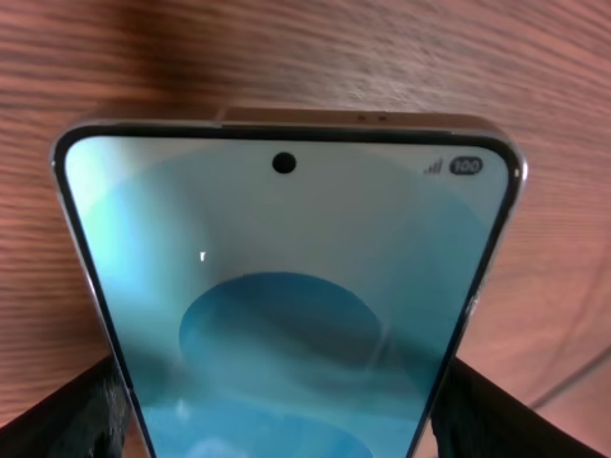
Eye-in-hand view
depth at point x=28, y=229 - 7.4 cm
point x=442, y=293 to point x=359, y=340 straight line - 1.7 cm
point x=442, y=293 camera depth - 7.2 cm
point-to-point distance point x=23, y=62–point x=527, y=32 - 12.1 cm
greater camera distance (point x=168, y=437, point x=23, y=62) - point x=168, y=437
Euclidean point x=168, y=437–point x=28, y=229 - 5.4 cm
sensor-to-point x=359, y=340 distance - 7.7 cm
point x=527, y=32 z distance from camera - 11.5 cm
